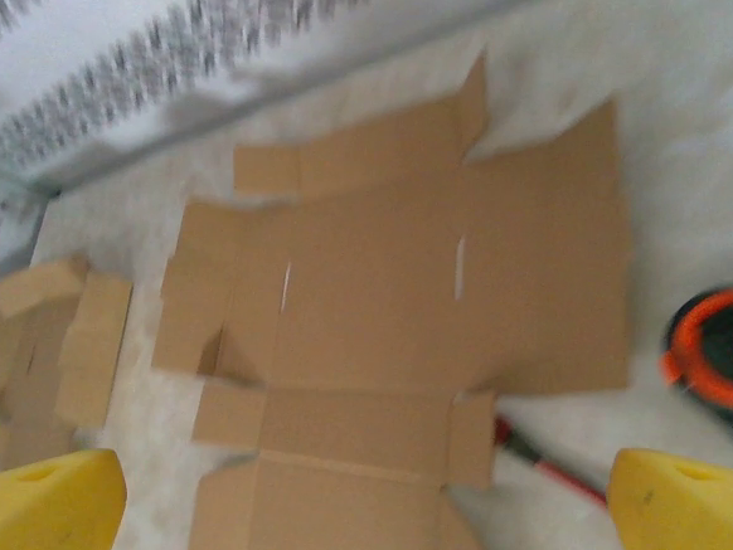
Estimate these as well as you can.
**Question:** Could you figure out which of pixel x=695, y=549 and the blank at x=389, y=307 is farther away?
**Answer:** blank at x=389, y=307

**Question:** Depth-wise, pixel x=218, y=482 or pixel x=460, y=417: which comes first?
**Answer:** pixel x=460, y=417

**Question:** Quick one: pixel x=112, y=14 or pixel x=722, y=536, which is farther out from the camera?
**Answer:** pixel x=112, y=14

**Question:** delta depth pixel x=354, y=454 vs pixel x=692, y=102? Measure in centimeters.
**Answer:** 5

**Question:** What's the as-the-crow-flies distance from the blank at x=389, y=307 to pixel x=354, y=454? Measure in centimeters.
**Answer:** 10

